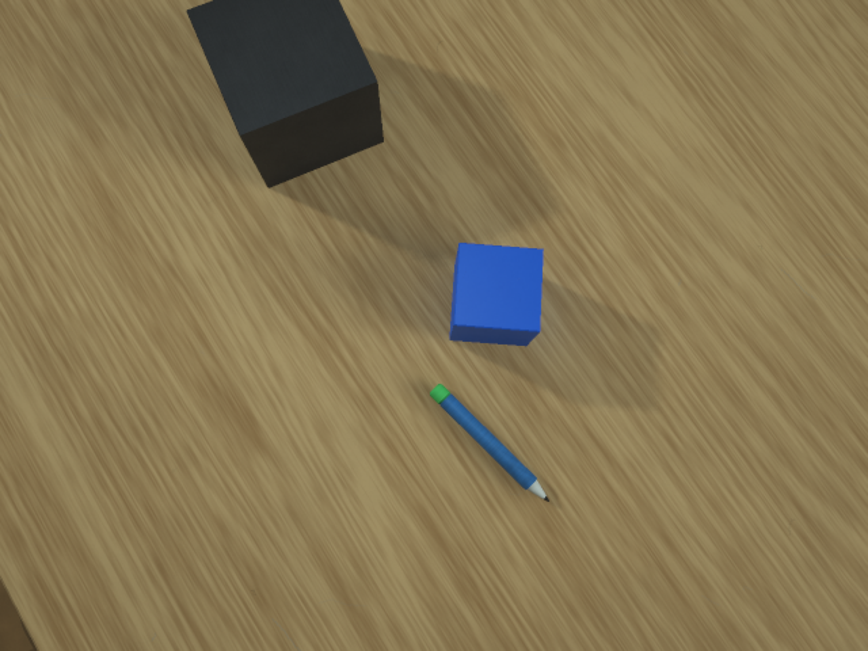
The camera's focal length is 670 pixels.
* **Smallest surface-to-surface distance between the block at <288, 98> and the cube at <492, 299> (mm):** 86
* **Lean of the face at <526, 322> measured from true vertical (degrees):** 89
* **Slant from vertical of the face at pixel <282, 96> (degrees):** 90
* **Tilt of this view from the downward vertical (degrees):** 11
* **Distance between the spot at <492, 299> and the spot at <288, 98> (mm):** 142
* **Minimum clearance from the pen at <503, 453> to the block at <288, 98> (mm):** 144
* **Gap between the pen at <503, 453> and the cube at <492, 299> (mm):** 25
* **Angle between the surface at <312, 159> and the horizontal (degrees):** 90
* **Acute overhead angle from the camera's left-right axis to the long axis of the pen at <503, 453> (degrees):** 45
